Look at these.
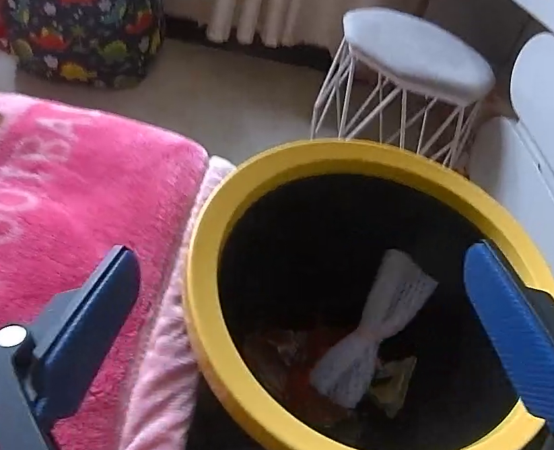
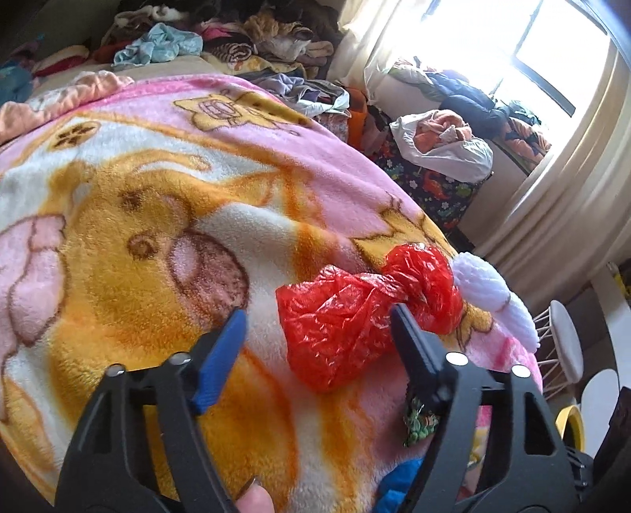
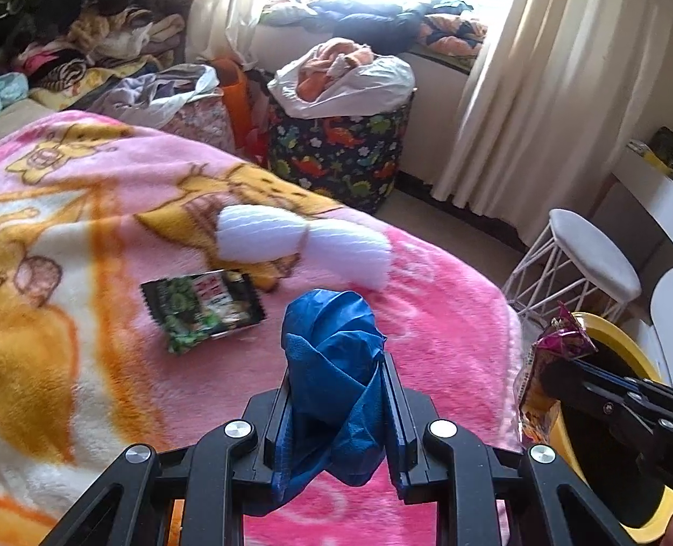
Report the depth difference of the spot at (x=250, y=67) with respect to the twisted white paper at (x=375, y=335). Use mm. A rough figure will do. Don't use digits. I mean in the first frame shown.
one thousand nineteen millimetres
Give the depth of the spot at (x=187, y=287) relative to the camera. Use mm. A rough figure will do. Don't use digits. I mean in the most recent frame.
two hundred eight millimetres
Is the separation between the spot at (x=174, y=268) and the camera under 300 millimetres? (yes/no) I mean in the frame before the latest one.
yes
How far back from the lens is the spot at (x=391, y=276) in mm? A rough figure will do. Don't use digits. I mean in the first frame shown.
three hundred eighty-three millimetres
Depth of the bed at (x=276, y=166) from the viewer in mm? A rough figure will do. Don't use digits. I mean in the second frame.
two hundred fifty-one millimetres
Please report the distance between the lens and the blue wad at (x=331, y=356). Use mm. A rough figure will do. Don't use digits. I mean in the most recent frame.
one hundred one millimetres
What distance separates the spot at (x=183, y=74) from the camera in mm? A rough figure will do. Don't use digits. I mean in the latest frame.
one thousand one hundred eleven millimetres
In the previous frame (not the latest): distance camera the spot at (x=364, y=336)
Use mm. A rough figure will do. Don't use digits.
one hundred eighteen millimetres
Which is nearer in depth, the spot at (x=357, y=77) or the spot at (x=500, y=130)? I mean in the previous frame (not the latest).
the spot at (x=500, y=130)
